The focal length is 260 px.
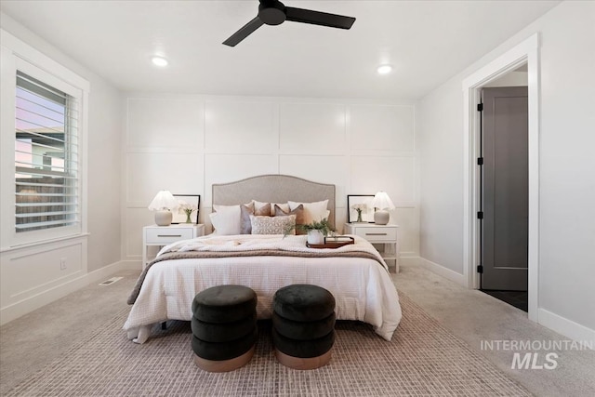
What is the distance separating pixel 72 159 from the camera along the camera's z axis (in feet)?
10.1

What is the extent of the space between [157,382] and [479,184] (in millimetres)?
3654

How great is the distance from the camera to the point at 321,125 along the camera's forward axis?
4.21m

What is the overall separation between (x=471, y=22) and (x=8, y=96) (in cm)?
420

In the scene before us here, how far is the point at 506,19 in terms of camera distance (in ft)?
7.59

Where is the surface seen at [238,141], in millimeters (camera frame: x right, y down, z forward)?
(-938, -901, 4125)

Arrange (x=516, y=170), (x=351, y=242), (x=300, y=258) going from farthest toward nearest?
(x=516, y=170)
(x=351, y=242)
(x=300, y=258)

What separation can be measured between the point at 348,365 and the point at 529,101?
2.76m

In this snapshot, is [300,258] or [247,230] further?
[247,230]

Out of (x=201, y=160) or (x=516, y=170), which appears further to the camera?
(x=201, y=160)

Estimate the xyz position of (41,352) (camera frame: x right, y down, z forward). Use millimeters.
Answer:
(-1826, 1101, 1851)

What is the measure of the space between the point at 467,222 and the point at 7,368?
4.31 m

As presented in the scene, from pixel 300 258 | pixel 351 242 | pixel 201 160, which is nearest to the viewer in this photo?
pixel 300 258

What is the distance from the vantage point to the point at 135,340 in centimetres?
197

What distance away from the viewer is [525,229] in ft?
10.2

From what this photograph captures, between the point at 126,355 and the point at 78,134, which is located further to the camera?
the point at 78,134

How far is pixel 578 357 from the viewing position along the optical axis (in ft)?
5.95

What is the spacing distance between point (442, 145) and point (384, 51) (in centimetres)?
163

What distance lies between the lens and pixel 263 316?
2033 mm

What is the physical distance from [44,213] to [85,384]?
2.02 m

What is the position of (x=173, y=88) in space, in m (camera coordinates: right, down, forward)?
(-1.84, -1.62, 3.84)

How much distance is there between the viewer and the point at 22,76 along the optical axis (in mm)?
2494

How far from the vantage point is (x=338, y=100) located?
4.21m
